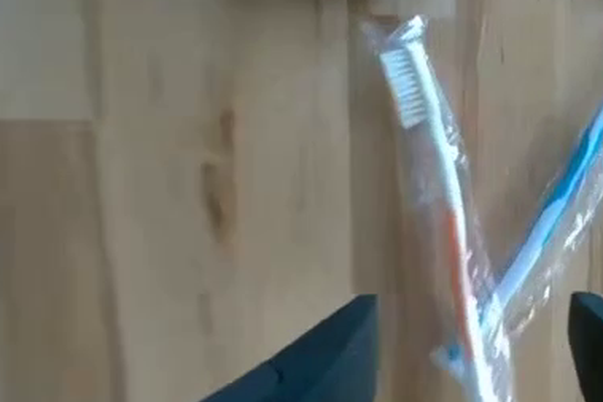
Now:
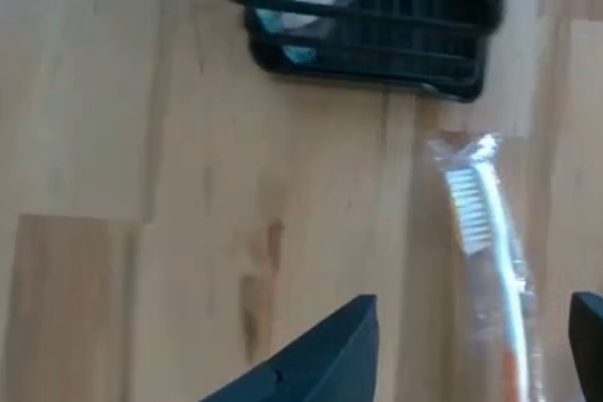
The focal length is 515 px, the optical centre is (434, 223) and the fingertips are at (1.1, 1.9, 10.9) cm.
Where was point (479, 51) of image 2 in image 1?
out of view
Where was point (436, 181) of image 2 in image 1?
[372, 63]
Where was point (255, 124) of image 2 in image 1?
[192, 17]
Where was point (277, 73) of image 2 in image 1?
out of view
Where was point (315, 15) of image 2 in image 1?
out of view
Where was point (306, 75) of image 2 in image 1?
out of view
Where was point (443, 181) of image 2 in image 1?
[378, 63]
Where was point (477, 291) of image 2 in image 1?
[417, 161]
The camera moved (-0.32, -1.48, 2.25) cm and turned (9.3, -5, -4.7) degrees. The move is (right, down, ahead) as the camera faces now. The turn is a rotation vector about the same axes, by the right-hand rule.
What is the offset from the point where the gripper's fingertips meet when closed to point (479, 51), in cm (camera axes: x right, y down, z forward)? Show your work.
Same point in image 1: out of view, so can't triangulate
Estimated depth: about 18.0 cm
Right of the camera = (x - centre x) * depth / focal length = (479 - 434) * 18.0 / 515 = 1.6 cm
Down from the camera = (y - centre y) * depth / focal length = (51 - 223) * 18.0 / 515 = -6.0 cm
Offset = (right, down, depth) - fingertips = (1.6, -6.0, 18.0) - (1.1, 1.9, 10.9) = (0.5, -7.9, 7.1) cm
Between the fingers? no
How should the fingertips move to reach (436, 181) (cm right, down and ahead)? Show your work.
Same point in image 1: (372, 63)
Lens distortion: small
Without the rotation = (372, 63) rotated by (-9.3, 5, 4.7) degrees = (428, 149)
Disparity in y = 149 - 181 = -32 px
Pixels from centre = 149 - 223 = -74 px
Depth = (focal length * move down - pixels from centre * move ahead) / disparity = (515 * (-1.48) - (-74) * 2.25) / (-32) = (-762.2 - (-166.5)) / (-32) = -595.7 / (-32) = 18.6 cm
Right of the camera = (x - centre x) * depth / focal length = (436 - 434) * 18.6 / 515 = 0.1 cm
Down from the camera = (y - centre y) * depth / focal length = (181 - 223) * 18.6 / 515 = -1.5 cm
Offset = (right, down, depth) - fingertips = (0.1, -1.5, 18.6) - (1.1, 1.9, 10.9) = (-1.0, -3.4, 7.7) cm
Between the fingers? no
